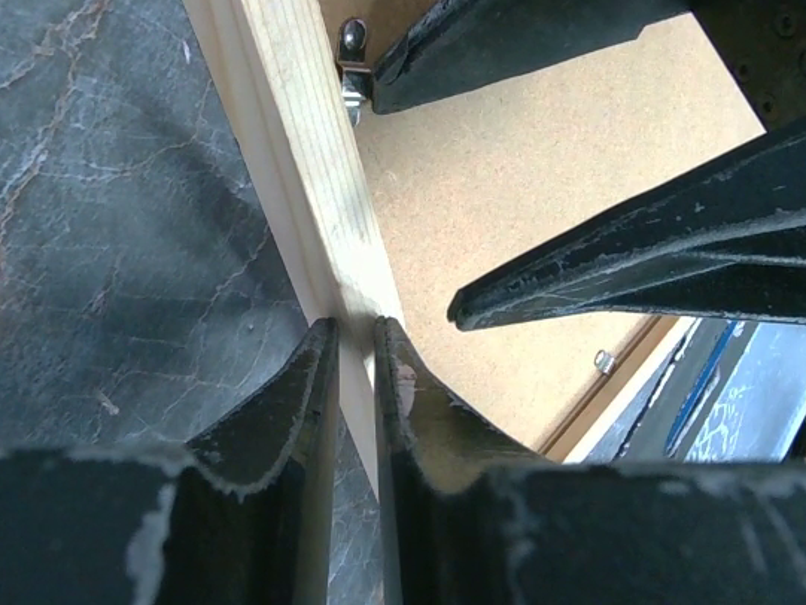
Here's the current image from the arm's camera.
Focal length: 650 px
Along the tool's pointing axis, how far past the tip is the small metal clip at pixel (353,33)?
3.8 cm
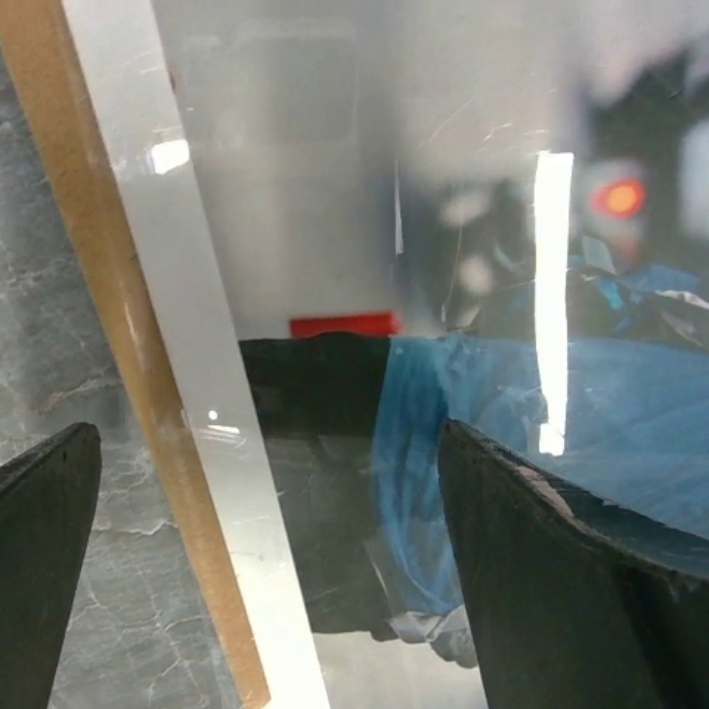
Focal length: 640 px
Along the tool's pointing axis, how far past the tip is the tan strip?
4.5 cm
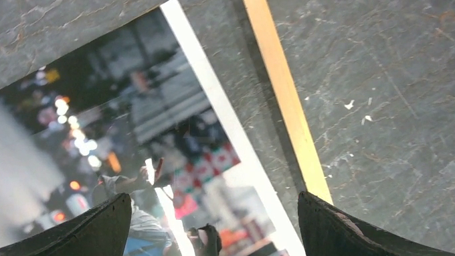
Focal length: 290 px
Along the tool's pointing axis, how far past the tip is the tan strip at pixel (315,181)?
9.3 cm
